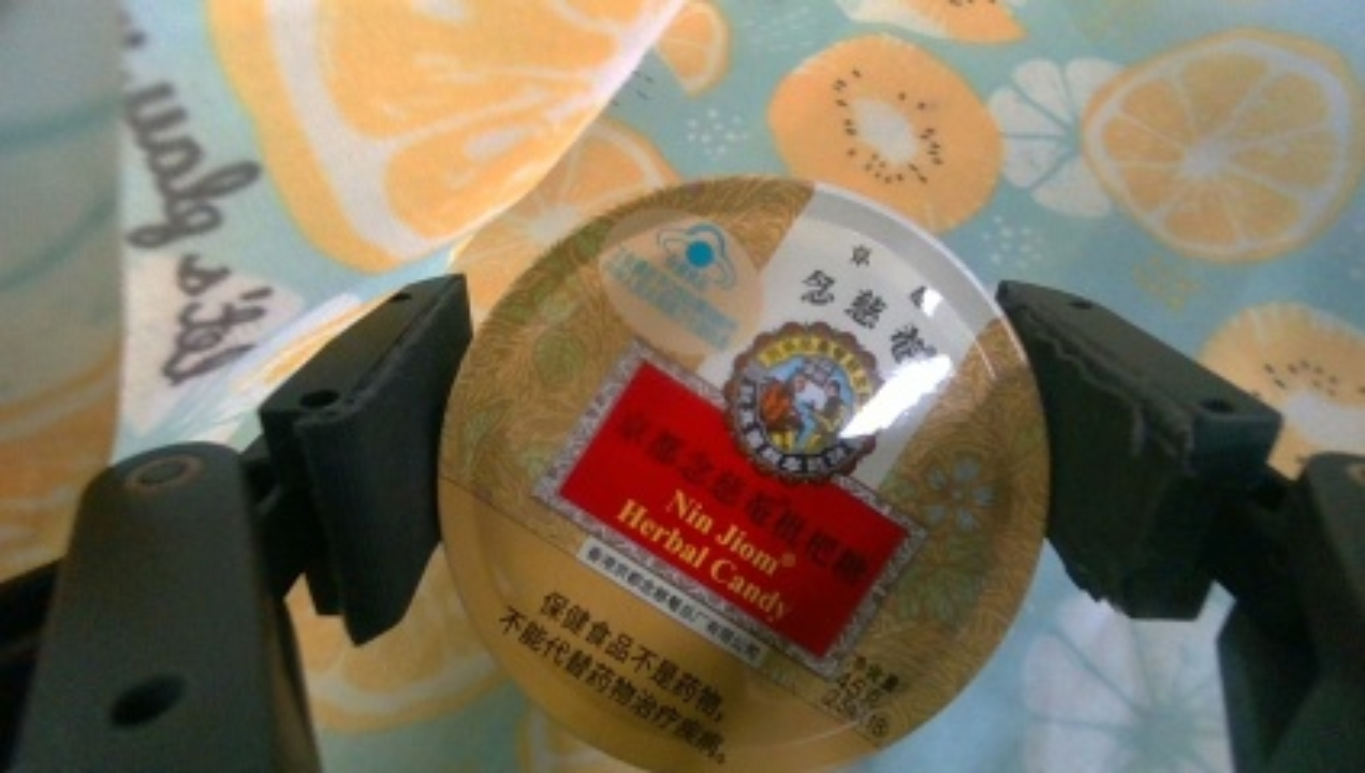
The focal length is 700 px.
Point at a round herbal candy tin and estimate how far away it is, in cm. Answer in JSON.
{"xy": [745, 442], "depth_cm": 7.0}
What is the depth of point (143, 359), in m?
0.12
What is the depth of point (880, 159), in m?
0.14
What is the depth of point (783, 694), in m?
0.07
